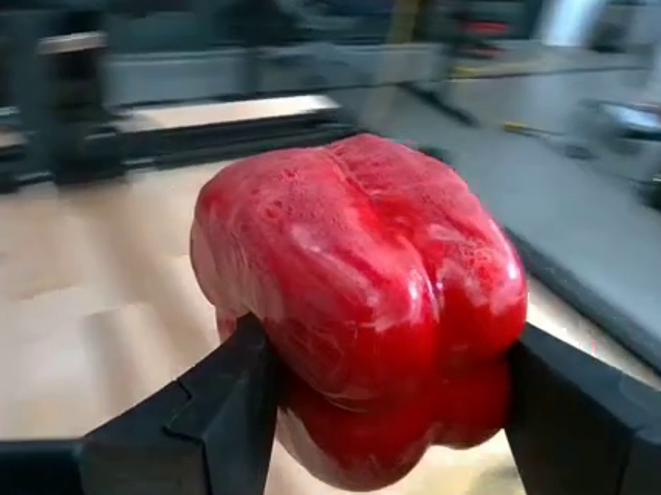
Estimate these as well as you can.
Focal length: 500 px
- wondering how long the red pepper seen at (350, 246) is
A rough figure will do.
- Estimated 7 cm.
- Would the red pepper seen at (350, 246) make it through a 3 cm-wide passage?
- No
